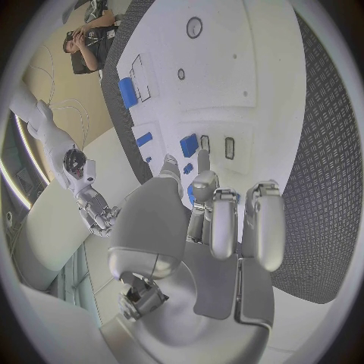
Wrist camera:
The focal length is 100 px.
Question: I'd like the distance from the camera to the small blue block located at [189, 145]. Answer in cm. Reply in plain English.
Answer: Approximately 13.6 cm.

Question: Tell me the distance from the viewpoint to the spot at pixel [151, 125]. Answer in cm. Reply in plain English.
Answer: It's roughly 20.4 cm from the lens.

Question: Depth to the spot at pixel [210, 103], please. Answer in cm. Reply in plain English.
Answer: The spot at pixel [210, 103] sits about 10.2 cm away.

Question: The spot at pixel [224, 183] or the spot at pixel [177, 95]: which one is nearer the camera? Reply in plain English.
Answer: The spot at pixel [177, 95] is closer to the camera.

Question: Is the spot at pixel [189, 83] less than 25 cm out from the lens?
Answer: yes

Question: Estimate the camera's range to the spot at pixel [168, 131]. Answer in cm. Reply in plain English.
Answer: Around 19.3 cm.

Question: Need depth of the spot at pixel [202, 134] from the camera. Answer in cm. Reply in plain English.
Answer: I'd say 13.6 cm.

